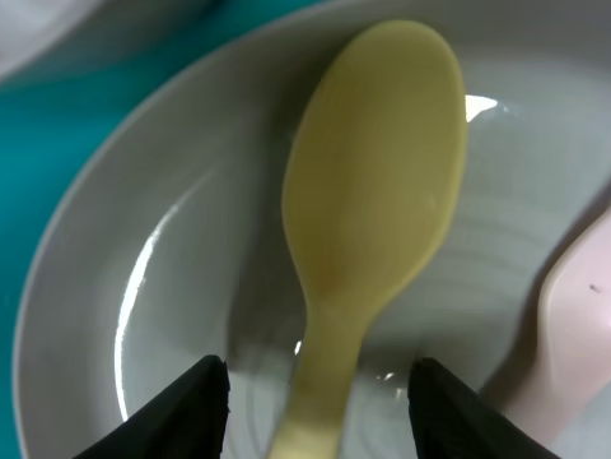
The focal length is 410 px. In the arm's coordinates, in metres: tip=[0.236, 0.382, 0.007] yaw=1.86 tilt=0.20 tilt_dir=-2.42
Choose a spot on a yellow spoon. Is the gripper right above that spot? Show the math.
Yellow spoon: pixel (376, 165)
Spot straight below the gripper: (316, 378)
Offset right in the image ~ 0.011 m
Offset up in the image ~ 0.049 m
Image right, in the arm's axes = (cos(yaw), sin(yaw)) = (cos(1.86), sin(1.86)) = (-0.285, 0.958)
Image up, in the arm's axes = (-sin(yaw), cos(yaw)) = (-0.958, -0.285)
Move = offset right * image right + offset up * image up = 0.011 * (-0.285, 0.958) + 0.049 * (-0.958, -0.285) = (-0.050, -0.003) m
Goal = tip + move = (0.236, 0.382) + (-0.050, -0.003) = (0.186, 0.379) m
Distance to move = sqrt((-0.050)**2 + (-0.003)**2) = 0.050 m
Lined up (within 0.02 m)? 0.050 >= 0.02, so no
